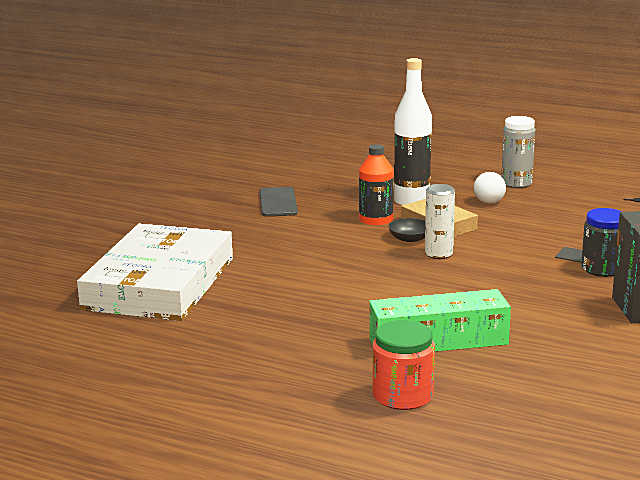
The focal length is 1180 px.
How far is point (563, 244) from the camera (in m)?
2.268
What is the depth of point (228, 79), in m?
3.439
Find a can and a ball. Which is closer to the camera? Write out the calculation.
Can: pixel (439, 221), depth ≈ 217.8 cm
Ball: pixel (489, 188), depth ≈ 243.4 cm
Comparison: 217.8 < 243.4
Closer: can
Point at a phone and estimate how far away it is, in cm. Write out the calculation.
Position in the image: (278, 201)
Edge pixels: (261, 202), (295, 200)
Apparent size = sqrt((295 - 261)^2 + (202 - 200)^2) = 34 px
True size ≈ 7.1 cm
Distance from the camera = focal length * true size / apparent size = 1180 * 7.1 / 34 = 246.4 cm
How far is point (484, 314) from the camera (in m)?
1.863
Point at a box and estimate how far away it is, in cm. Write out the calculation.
Position in the image: (156, 272)
Edge pixels: (92, 266), (216, 277)
Apparent size = sqrt((216 - 92)^2 + (277 - 266)^2) = 124 px
True size ≈ 21.9 cm
Distance from the camera = focal length * true size / apparent size = 1180 * 21.9 / 124 = 208.4 cm
